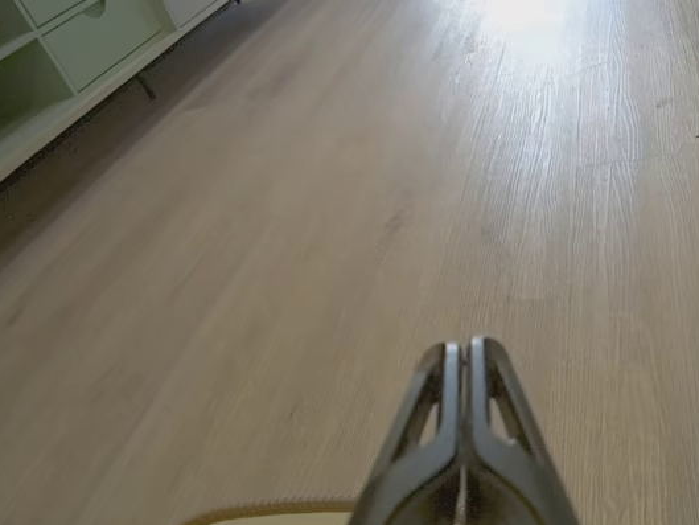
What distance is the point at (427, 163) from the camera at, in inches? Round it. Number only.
46
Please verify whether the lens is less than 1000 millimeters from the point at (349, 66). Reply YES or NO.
NO
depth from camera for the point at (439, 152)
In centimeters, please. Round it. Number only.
117
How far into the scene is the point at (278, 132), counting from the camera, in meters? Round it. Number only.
1.50
